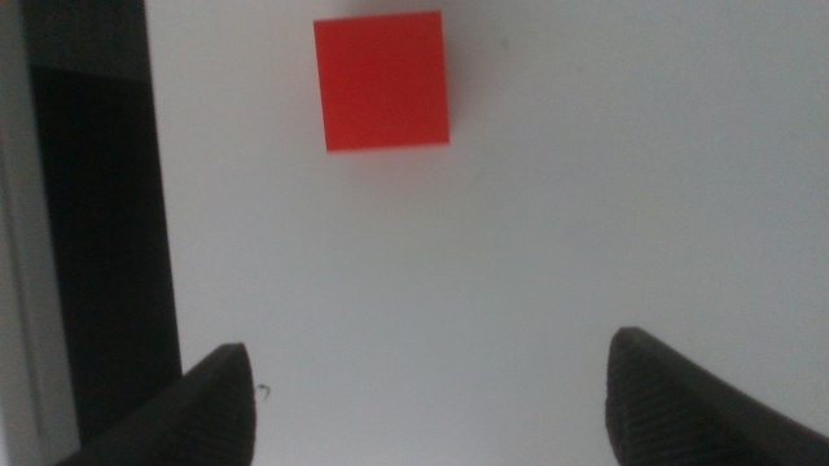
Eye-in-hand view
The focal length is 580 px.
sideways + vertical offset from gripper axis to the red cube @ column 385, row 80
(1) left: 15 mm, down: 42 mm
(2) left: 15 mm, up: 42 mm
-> 2
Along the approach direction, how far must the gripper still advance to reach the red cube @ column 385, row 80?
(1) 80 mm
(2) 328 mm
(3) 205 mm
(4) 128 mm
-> 4
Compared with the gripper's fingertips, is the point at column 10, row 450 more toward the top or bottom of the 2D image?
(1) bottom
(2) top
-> 1
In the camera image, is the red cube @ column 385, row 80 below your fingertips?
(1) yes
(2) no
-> 2
